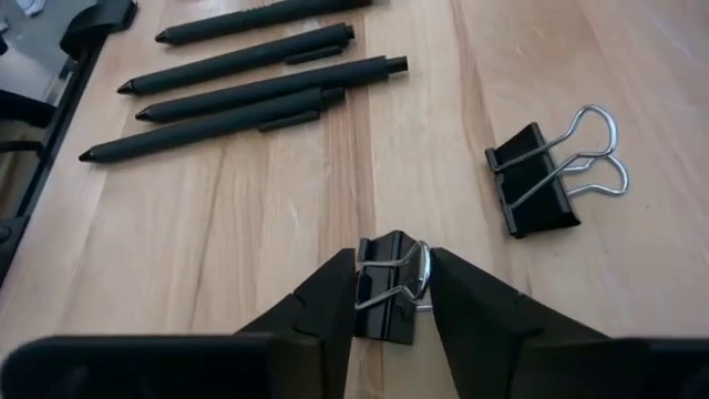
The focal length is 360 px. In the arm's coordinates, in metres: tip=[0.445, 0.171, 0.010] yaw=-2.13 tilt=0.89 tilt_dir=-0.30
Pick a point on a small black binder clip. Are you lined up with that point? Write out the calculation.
Small black binder clip: at (388, 298)
Spot straight below the gripper: (391, 262)
Gap right in the picture ≈ -0.002 m
Gap up in the picture ≈ -0.010 m
Picture right, in the arm's axes = (cos(yaw), sin(yaw)) = (cos(-2.13), sin(-2.13)) = (-0.531, -0.848)
Picture up, in the arm's axes = (-sin(yaw), cos(yaw)) = (0.848, -0.531)
Move = gap right × picture right + gap up × picture up = -0.002 × (-0.531, -0.848) + (-0.010) × (0.848, -0.531) = (-0.007, 0.007) m
New position = tip + move = (0.445, 0.171) + (-0.007, 0.007) = (0.438, 0.178) m
Distance to move = √((-0.007)² + 0.007²) = 0.010 m
Lined up (within 0.02 m)? 0.010 < 0.02, so yes
